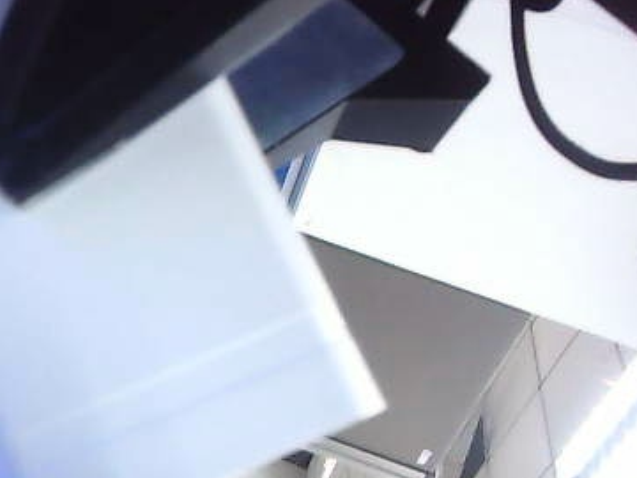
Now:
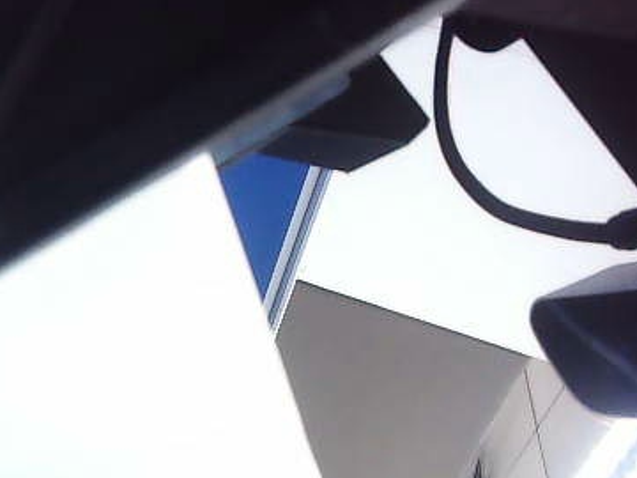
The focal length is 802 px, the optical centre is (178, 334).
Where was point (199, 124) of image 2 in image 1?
moved
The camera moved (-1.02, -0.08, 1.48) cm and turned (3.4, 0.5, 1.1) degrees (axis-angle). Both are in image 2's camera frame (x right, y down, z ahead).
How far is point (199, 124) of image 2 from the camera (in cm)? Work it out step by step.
In image 1: it moved, so can't triangulate
Depth ≈ 6.7 cm
